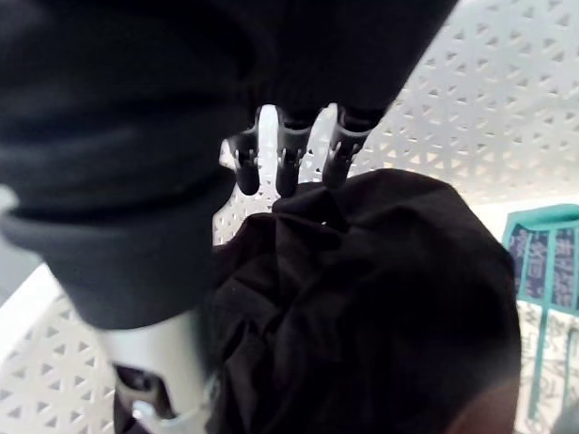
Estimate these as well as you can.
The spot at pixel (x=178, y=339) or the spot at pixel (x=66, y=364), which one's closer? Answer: I'd say the spot at pixel (x=178, y=339).
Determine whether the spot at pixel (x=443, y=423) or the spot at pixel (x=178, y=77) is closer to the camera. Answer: The spot at pixel (x=178, y=77) is nearer.
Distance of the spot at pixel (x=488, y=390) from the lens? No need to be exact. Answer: The depth is 13 centimetres.
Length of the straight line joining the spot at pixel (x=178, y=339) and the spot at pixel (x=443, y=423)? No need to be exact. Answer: ~14 centimetres
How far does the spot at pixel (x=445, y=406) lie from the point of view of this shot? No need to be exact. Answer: 13 centimetres, roughly.
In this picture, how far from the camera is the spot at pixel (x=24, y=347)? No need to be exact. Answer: Close to 13 centimetres.
